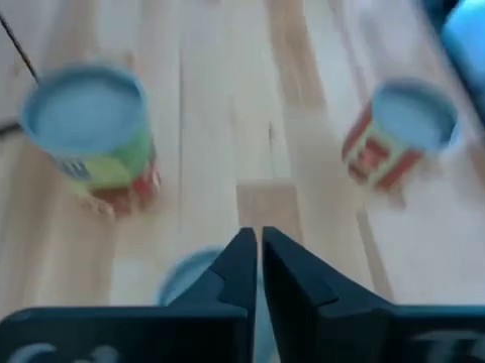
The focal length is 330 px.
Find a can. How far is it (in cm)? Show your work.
Location: (404, 125)
Opposite edges: (371, 101), (417, 160)
Apparent span = √((417 − 371)² + (160 − 101)²) = 75 px
Physical span ≈ 5.1 cm
Depth = focal length × physical span / apparent span = 330 × 5.1 / 75 = 22.4 cm
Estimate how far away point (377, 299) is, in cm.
6.0
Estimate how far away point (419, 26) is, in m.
0.37
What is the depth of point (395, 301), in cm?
22.0
